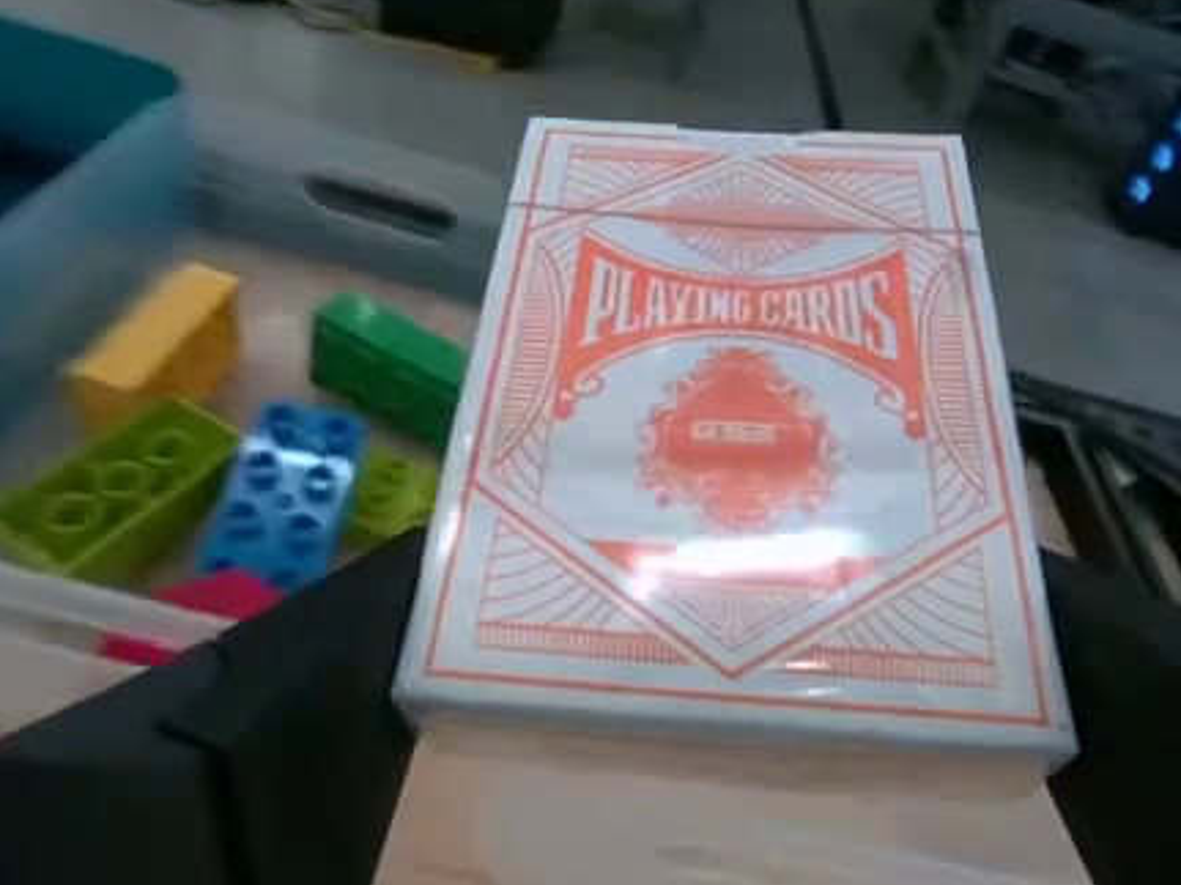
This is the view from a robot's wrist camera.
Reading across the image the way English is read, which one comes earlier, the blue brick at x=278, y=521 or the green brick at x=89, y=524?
the green brick
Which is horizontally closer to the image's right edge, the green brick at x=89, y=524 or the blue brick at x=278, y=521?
the blue brick
